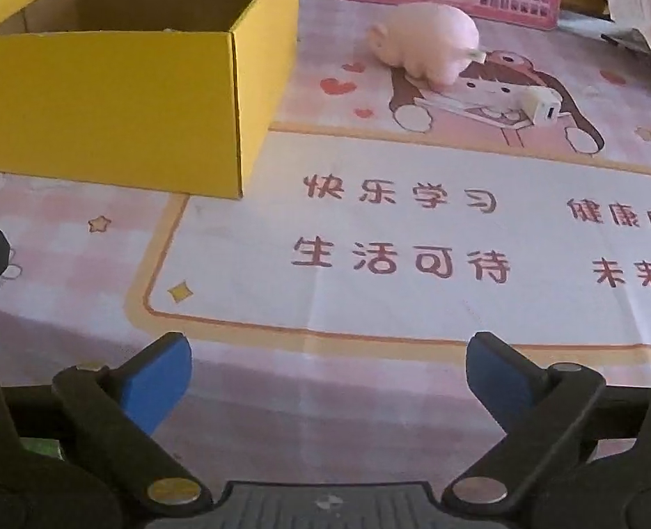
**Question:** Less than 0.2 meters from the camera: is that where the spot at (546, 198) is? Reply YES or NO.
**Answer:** NO.

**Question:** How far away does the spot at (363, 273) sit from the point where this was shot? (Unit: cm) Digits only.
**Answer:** 30.4

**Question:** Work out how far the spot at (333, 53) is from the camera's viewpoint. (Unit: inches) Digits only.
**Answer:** 20.1

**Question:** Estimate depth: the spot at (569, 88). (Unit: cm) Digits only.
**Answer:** 50.2

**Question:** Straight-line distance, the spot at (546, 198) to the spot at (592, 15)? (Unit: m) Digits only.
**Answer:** 0.473

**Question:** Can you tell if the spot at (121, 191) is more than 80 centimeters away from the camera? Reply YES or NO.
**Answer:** NO.

